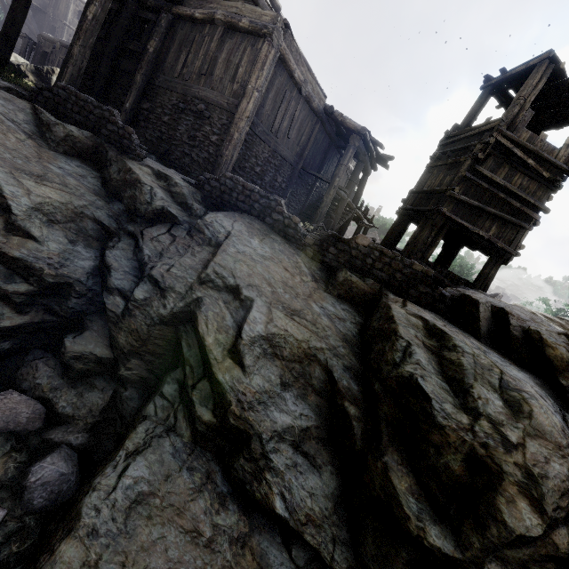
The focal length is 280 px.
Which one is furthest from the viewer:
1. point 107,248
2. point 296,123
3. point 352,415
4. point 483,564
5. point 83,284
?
point 296,123

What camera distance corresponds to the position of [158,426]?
4430 millimetres

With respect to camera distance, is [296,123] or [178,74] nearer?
[178,74]

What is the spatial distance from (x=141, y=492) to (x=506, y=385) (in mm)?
5030

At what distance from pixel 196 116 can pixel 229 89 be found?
4.85 feet

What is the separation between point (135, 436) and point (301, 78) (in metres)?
12.5

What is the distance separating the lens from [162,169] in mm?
7461

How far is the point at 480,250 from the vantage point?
1265 cm

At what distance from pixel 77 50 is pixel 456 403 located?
13540 mm

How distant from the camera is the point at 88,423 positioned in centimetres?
502

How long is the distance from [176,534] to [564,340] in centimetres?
638

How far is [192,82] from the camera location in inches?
396

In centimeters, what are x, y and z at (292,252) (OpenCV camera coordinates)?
(20, -76, 664)

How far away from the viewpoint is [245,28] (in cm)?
921

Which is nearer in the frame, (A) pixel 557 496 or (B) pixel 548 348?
(A) pixel 557 496

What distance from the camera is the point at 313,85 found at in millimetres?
11953

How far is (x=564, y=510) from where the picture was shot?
10.3 ft

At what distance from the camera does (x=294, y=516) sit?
12.4 ft

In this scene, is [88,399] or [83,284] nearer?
[88,399]

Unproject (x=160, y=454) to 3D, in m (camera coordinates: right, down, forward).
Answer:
(-1.76, 2.42, 4.05)

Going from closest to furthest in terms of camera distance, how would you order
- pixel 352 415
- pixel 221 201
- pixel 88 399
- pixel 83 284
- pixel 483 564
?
1. pixel 483 564
2. pixel 352 415
3. pixel 88 399
4. pixel 83 284
5. pixel 221 201

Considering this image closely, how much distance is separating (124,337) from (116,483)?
2.49 metres

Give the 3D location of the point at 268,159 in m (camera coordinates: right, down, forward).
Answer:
(-0.64, -5.12, 11.66)
